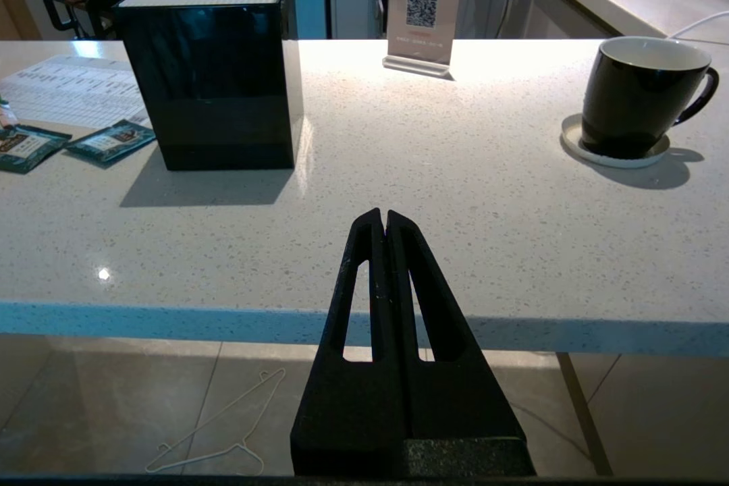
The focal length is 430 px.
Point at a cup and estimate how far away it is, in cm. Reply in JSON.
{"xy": [650, 69], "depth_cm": 38.7}
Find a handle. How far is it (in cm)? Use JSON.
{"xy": [698, 105], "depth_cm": 42.7}
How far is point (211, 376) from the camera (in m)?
1.296
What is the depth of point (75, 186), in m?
0.446
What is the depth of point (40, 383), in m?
1.304
